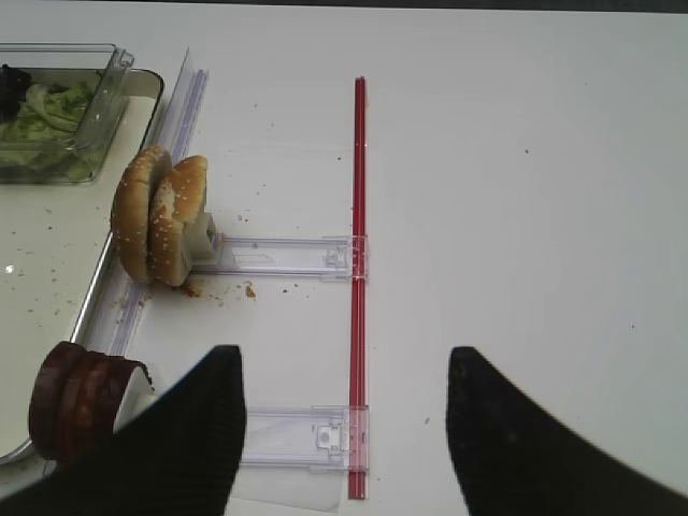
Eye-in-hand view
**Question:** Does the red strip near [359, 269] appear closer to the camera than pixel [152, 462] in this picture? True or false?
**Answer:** False.

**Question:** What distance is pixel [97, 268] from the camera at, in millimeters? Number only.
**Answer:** 371

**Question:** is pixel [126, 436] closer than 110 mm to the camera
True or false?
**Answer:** True.

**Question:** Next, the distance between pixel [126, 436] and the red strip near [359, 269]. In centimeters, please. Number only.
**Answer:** 32.5

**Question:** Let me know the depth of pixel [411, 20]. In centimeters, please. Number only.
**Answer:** 61.0

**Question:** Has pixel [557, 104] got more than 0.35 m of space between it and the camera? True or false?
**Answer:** True.

